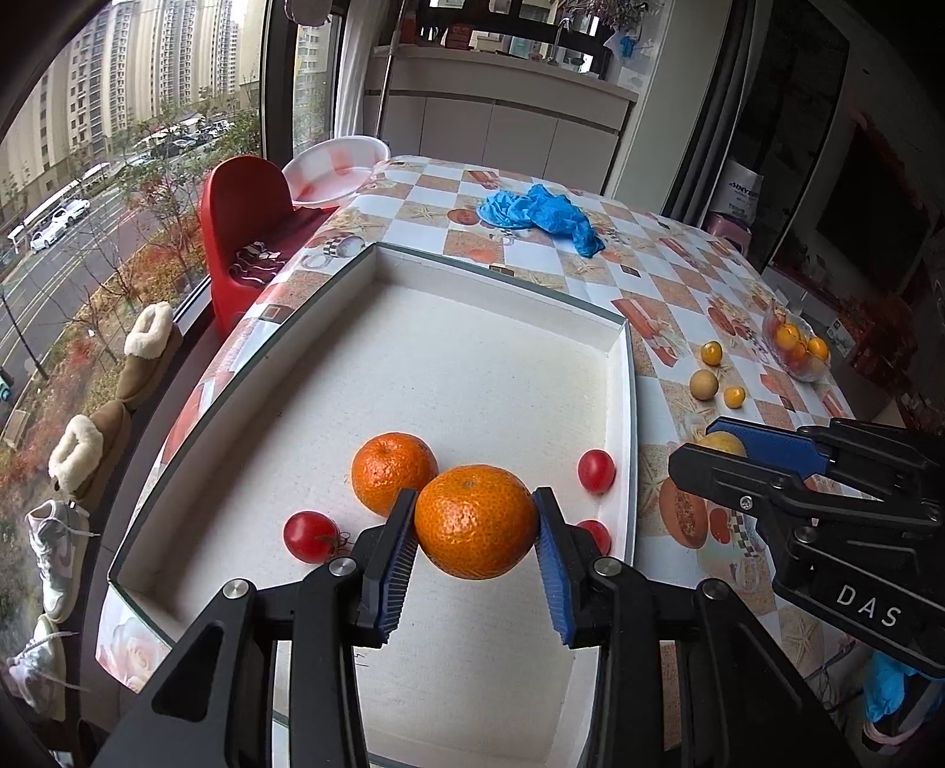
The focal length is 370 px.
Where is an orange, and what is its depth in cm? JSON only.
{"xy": [477, 516], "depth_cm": 9.5}
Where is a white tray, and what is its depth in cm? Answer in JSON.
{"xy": [513, 374], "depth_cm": 24.2}
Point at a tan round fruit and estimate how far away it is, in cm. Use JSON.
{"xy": [720, 441], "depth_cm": 12.2}
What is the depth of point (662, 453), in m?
0.225
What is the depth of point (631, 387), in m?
0.209
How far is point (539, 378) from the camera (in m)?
0.244
